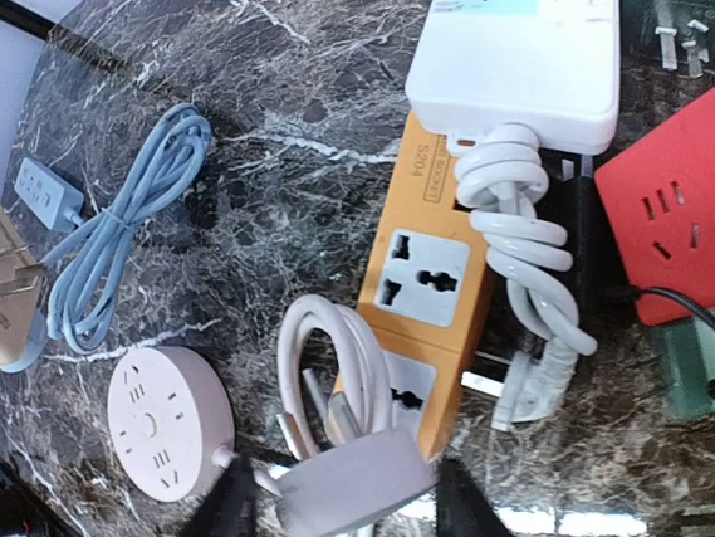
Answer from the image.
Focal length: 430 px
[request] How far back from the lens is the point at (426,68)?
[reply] about 14.9 centimeters
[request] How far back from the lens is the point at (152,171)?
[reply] about 23.7 centimeters
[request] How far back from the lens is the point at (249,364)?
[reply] about 24.1 centimeters
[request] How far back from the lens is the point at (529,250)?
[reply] about 12.9 centimeters
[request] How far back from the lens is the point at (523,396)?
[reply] about 14.7 centimeters
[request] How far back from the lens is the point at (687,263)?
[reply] about 10.3 centimeters
